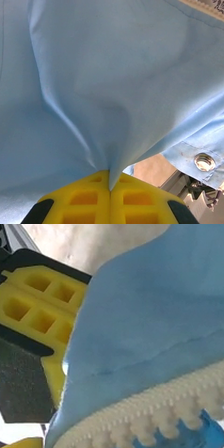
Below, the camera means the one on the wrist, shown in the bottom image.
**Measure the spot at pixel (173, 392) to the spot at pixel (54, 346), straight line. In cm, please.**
About 8.4 centimetres.

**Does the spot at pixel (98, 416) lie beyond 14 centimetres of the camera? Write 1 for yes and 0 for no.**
0

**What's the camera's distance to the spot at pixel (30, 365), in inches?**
Somewhere near 5.9 inches.

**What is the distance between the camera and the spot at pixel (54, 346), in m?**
Roughly 0.149 metres.

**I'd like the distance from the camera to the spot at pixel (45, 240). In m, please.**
Its depth is about 0.508 metres.

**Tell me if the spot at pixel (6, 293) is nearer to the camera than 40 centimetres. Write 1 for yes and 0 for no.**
1

